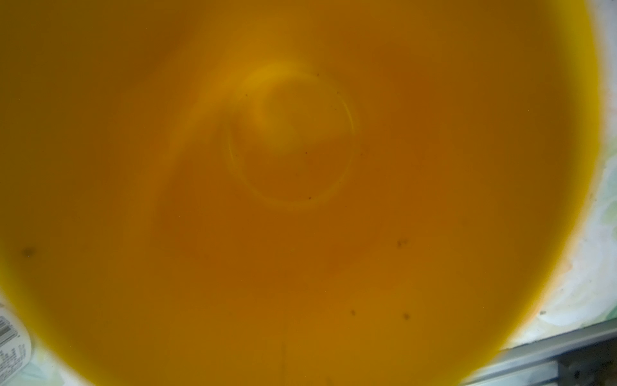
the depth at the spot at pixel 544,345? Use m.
0.230 meters.
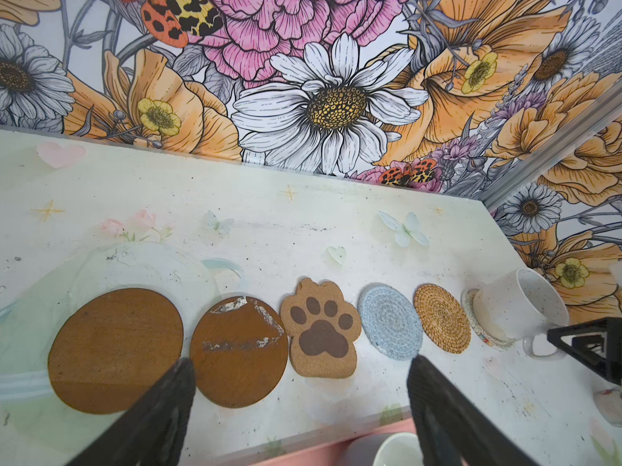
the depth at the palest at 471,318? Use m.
0.473 meters.
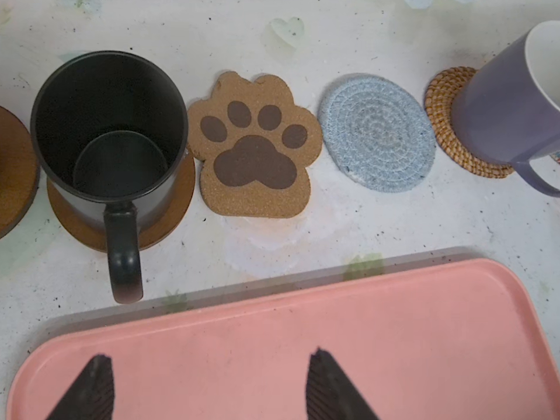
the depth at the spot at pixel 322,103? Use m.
0.358 meters.
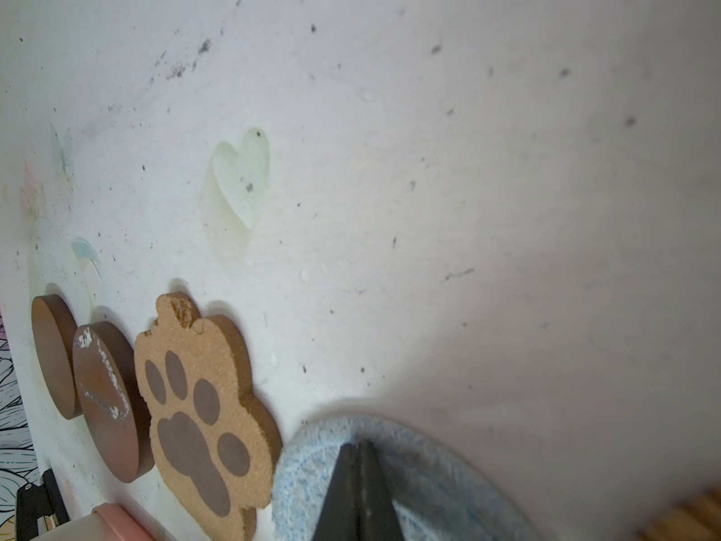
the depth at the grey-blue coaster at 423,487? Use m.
0.089 meters.
